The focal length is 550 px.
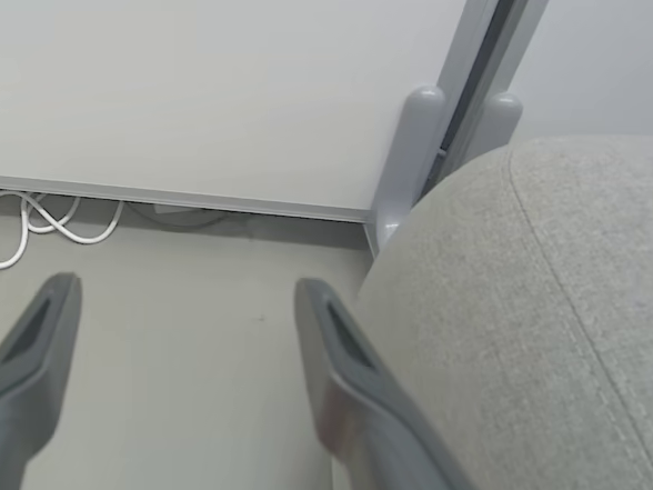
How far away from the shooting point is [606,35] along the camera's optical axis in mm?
597

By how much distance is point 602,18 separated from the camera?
1.922 ft

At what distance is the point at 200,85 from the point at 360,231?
333 millimetres

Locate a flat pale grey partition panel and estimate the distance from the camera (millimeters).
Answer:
[42, 26], 510 millimeters

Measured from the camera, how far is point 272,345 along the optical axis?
2.023 ft

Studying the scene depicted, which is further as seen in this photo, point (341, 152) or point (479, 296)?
point (341, 152)

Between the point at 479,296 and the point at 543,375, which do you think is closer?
the point at 543,375

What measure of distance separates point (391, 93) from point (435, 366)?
0.409 metres

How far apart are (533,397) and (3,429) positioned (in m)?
0.191

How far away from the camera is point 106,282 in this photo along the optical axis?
2.059 feet

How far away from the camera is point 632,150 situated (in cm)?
32.0

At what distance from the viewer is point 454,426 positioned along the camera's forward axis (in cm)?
23.9

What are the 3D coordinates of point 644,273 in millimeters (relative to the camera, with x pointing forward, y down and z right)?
(235, 11, 118)

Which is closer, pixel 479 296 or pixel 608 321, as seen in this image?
pixel 608 321

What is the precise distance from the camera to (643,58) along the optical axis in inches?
24.28

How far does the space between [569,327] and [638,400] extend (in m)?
0.037

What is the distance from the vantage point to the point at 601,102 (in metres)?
0.647

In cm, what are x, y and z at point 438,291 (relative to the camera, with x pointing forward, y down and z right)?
(28.9, 2.3, 5.3)
